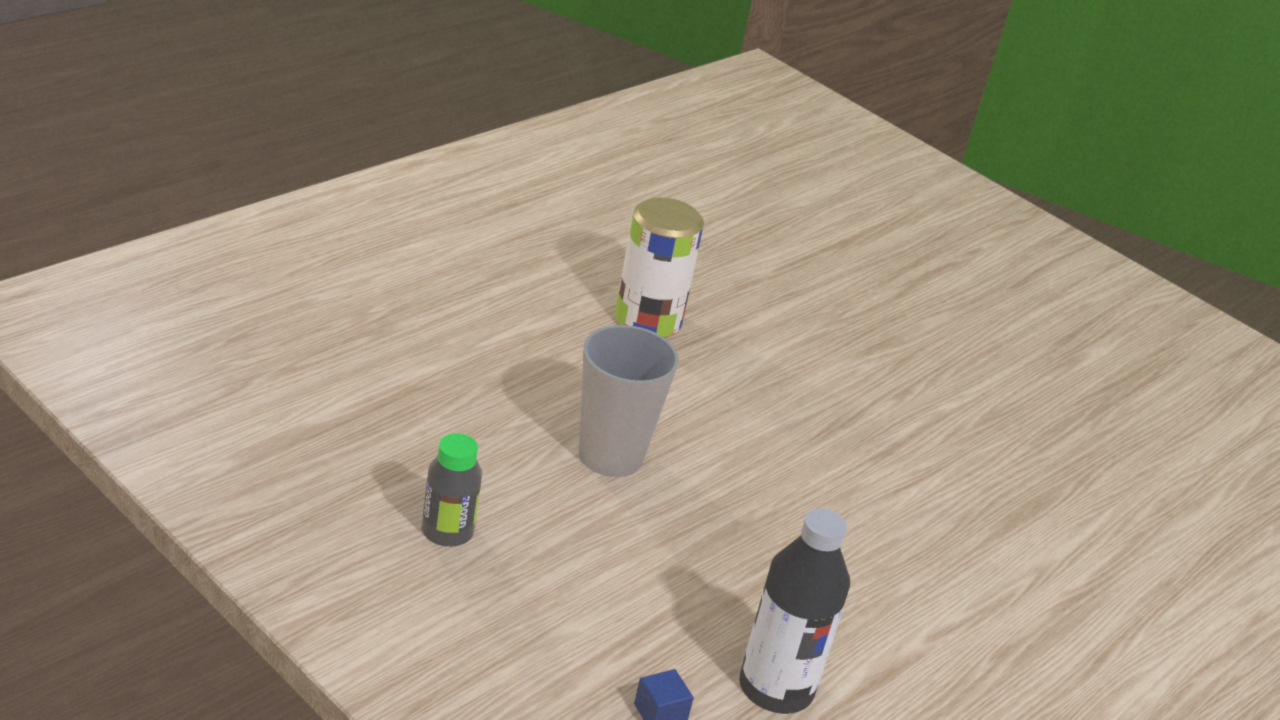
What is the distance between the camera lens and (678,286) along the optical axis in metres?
1.578

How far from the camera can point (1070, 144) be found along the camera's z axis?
12.476 feet

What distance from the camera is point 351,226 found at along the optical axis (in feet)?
5.527

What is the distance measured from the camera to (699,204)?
1.831 meters

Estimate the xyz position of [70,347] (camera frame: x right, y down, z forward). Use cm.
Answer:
(-49.0, -1.1, 145.9)

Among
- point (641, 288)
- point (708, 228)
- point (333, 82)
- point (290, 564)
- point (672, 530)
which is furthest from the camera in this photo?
point (333, 82)

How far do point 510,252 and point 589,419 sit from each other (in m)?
0.336

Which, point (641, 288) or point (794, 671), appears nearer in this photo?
point (794, 671)

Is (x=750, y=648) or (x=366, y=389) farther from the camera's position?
(x=366, y=389)

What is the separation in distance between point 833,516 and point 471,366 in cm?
46.1

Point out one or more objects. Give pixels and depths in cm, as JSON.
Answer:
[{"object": "can", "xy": [659, 265], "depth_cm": 155.8}, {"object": "bottle", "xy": [797, 617], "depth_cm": 119.3}]

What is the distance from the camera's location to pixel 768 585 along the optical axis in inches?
47.46

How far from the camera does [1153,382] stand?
5.553ft

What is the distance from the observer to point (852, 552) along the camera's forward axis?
1.408 metres

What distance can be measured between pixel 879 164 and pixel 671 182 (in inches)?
10.69

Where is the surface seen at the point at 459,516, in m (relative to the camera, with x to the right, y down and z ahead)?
(-0.140, 0.122, 1.318)

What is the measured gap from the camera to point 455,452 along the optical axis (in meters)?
1.294

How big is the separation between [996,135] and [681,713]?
2.879 meters
